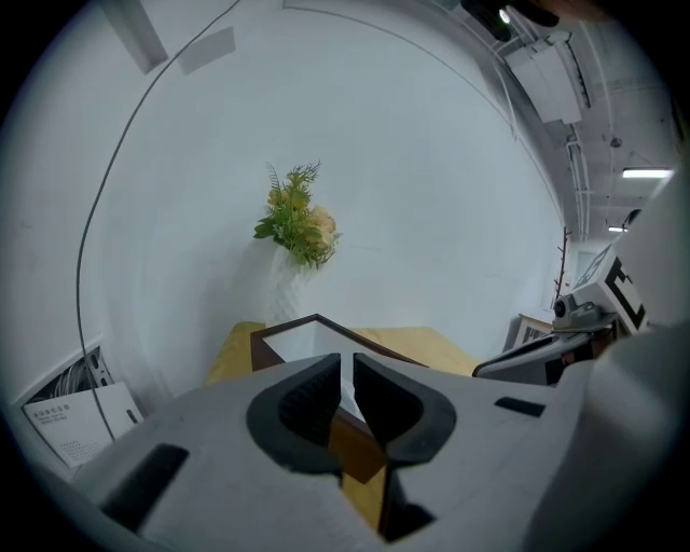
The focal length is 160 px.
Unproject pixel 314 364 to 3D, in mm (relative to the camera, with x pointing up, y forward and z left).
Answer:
(-53, 89, 19)

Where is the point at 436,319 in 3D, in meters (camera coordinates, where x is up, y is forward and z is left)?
(-0.160, 0.537, -0.330)

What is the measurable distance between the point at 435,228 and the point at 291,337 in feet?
1.630

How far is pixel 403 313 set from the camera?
49.1cm

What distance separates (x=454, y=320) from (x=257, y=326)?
685 mm

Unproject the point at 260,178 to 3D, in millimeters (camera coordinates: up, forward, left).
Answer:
(222, 313, 194)

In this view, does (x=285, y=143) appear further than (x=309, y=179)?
Yes

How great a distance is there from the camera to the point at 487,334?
68.3 centimetres

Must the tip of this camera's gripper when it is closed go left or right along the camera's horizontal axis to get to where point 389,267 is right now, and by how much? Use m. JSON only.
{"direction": "right", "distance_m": 0.116}

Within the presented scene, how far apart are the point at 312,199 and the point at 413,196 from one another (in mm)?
290

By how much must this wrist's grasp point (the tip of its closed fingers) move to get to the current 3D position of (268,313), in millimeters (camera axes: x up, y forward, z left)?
(-16, 171, 150)

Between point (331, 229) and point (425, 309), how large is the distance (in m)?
0.413

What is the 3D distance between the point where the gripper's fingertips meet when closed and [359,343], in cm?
12.6

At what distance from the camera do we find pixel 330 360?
96 millimetres

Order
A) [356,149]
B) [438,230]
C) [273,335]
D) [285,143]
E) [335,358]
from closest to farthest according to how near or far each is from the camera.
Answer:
[335,358] → [273,335] → [285,143] → [356,149] → [438,230]

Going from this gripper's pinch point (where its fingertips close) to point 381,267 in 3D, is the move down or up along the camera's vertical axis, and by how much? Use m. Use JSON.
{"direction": "up", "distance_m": 0.075}

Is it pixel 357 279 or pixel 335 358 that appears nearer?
pixel 335 358

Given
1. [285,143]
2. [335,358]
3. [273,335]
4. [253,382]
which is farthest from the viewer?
[285,143]

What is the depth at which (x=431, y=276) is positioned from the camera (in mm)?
494

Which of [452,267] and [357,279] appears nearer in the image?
[357,279]

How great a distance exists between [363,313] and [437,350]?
229 millimetres

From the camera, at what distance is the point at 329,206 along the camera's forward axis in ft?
1.226

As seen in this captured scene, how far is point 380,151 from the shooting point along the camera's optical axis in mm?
378

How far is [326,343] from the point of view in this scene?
0.260 m

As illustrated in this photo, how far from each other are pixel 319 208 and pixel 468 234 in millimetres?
537

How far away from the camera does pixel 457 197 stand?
470 mm

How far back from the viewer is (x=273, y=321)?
0.910 feet
